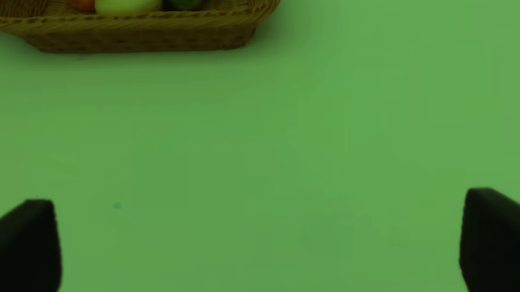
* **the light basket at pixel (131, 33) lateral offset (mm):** left by 114
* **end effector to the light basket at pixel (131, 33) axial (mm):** 408
